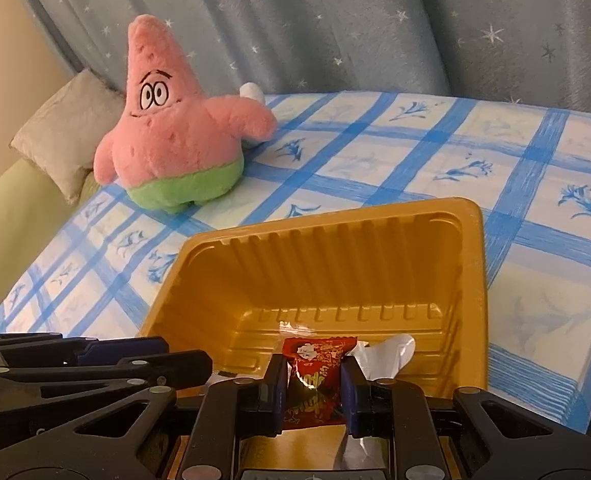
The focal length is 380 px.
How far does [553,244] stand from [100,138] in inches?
53.84

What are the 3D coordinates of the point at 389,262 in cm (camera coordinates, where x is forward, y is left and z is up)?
(23.6, -5.9, -1.4)

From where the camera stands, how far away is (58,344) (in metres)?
0.168

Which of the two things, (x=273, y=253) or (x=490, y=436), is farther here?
(x=273, y=253)

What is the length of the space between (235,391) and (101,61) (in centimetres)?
152.5

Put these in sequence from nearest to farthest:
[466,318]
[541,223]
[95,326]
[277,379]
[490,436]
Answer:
[490,436] < [277,379] < [466,318] < [541,223] < [95,326]

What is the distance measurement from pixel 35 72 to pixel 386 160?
170.4 cm

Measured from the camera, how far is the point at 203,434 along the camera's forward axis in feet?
0.221

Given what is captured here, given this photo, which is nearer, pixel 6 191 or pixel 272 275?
pixel 272 275

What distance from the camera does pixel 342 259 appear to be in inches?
9.76

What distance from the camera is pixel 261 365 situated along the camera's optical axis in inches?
10.34

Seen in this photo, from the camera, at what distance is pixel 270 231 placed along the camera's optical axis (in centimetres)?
25.8

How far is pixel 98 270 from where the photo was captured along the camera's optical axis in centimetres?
48.3

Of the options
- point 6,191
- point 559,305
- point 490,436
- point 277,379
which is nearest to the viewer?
point 490,436

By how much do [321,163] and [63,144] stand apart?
115.5cm

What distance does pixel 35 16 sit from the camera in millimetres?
1108

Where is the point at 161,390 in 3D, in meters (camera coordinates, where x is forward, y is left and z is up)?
(0.089, 0.035, -0.038)

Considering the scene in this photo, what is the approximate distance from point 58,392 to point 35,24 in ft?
5.921

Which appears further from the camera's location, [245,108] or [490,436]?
[245,108]

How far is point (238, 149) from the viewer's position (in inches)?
17.39

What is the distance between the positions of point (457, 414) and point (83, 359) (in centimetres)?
18.0

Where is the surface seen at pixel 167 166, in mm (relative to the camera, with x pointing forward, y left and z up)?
(402, 141, 82)

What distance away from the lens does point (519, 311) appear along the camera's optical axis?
0.691 feet
